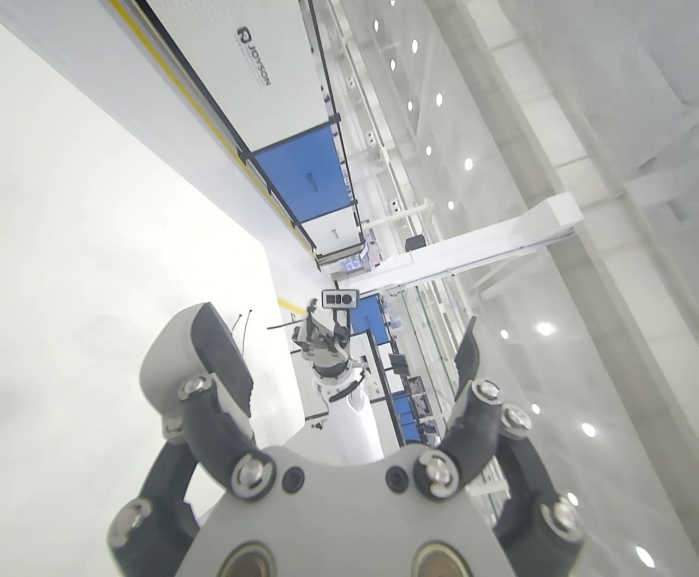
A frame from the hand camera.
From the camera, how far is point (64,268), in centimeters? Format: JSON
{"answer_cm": 24.8}

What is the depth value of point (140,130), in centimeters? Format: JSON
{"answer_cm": 97.8}

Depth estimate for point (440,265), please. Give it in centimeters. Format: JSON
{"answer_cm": 334.3}

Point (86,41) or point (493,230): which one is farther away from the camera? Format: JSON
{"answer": "point (493,230)"}

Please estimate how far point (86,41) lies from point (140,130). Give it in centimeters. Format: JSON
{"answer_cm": 27.7}

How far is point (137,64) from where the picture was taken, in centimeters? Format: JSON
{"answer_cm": 105.6}

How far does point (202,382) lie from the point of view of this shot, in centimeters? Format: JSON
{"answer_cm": 7.8}

